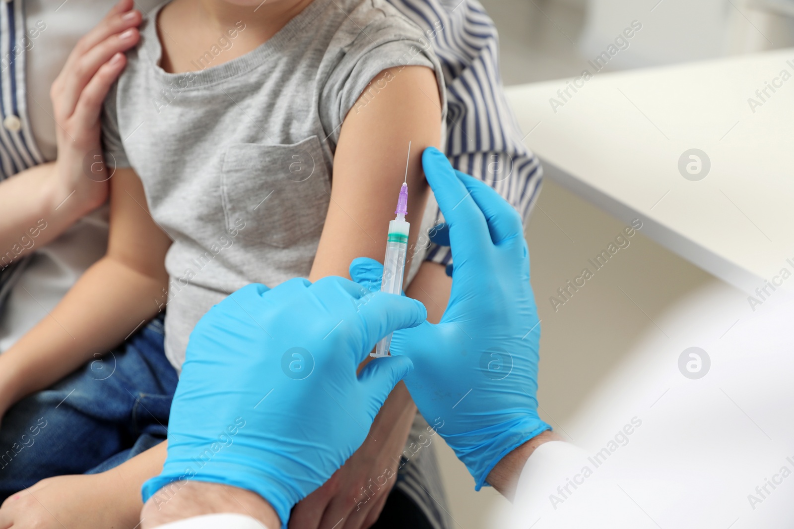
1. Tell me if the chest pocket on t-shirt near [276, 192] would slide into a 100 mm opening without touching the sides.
Yes
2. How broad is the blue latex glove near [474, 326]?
85 mm
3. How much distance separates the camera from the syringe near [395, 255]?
415 mm
